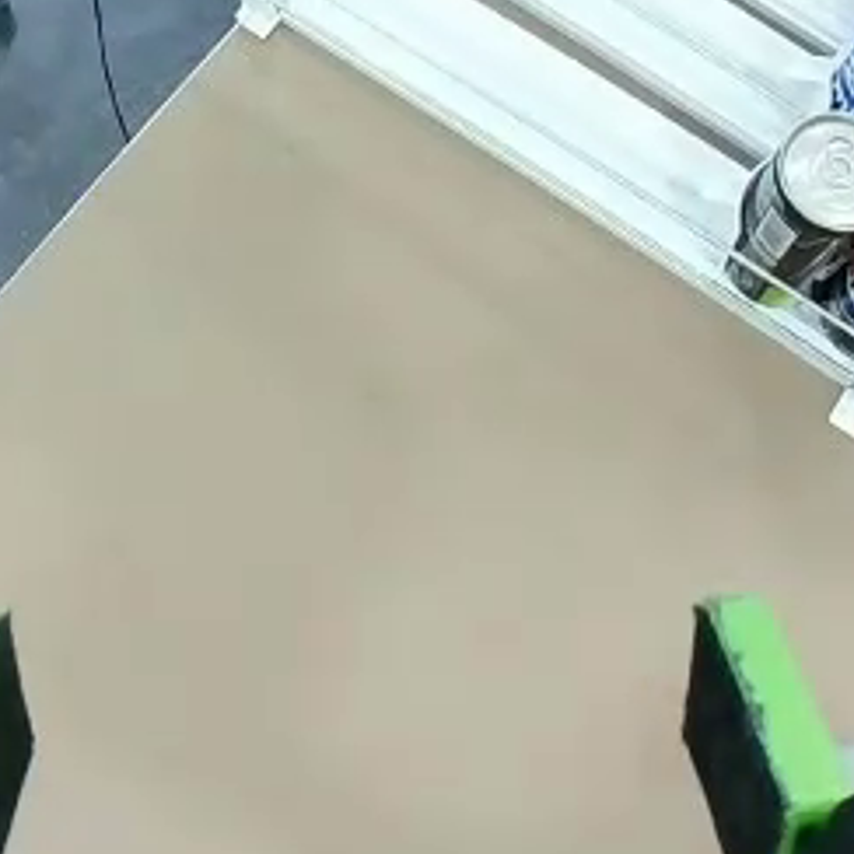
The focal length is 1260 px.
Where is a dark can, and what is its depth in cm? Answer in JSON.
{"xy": [831, 183], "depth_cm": 48.3}
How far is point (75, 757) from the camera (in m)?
0.555
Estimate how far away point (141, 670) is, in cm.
56.7
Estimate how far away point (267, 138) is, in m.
0.638
